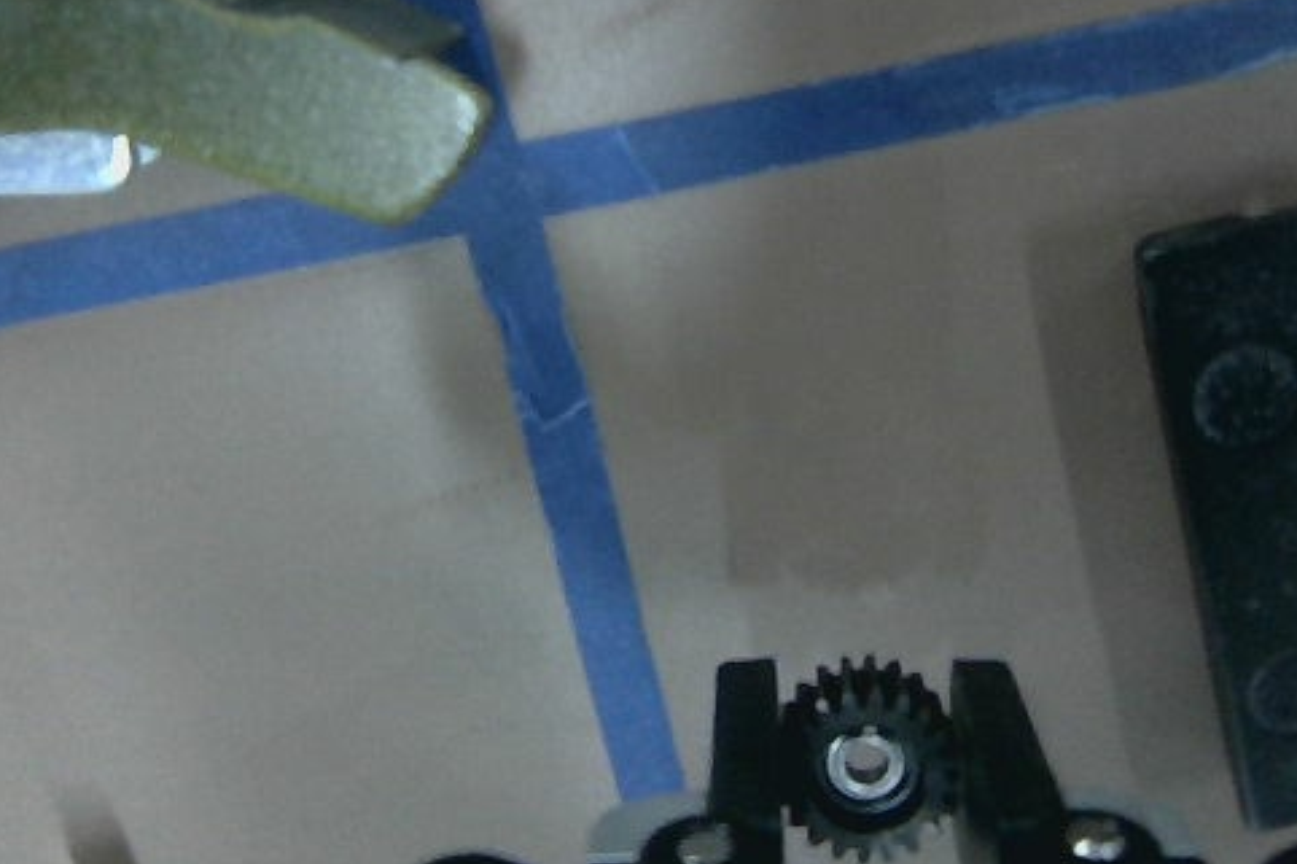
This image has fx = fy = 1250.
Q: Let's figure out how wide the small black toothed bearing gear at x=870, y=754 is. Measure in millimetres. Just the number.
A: 17
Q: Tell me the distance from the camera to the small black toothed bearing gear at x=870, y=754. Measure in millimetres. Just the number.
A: 140
